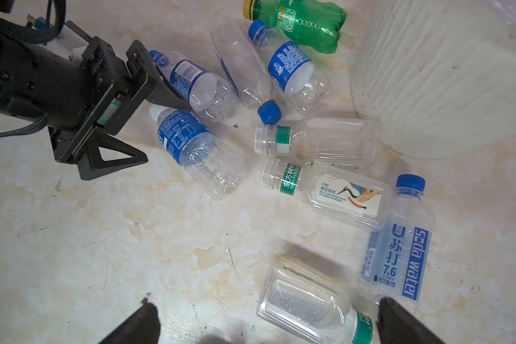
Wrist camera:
Input: is the blue cap at x=409, y=181 left or right of the green bottle at x=311, y=20 in this picture?
Output: right
Input: If the gripper wants to steer clear of the blue-labelled bottle at x=200, y=152, which way should it move laterally?
Output: right
Input: vertically in the picture, does the green bottle at x=311, y=20 go down or up to reach the blue cap at x=409, y=181?
Output: down
Input: which way does the green bottle at x=311, y=20 move in the image to get to the blue-labelled bottle at x=200, y=152, up or down?
Output: down
